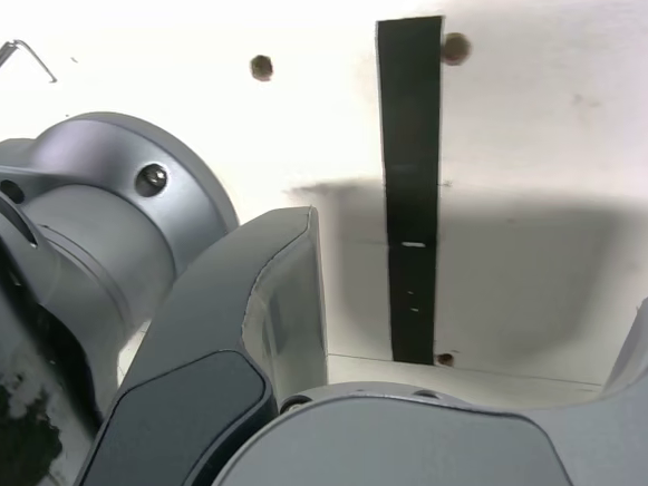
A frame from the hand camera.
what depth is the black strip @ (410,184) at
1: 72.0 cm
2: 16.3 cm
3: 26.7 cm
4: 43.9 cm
2
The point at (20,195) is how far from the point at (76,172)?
2.9 cm
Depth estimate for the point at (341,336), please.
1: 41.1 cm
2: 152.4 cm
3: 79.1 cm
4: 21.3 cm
4
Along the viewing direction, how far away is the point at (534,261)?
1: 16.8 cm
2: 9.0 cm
1
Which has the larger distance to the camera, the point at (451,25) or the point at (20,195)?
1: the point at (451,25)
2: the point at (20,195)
2
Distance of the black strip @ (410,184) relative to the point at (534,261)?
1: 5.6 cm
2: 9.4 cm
1
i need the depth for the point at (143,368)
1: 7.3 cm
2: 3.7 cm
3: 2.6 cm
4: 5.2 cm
1
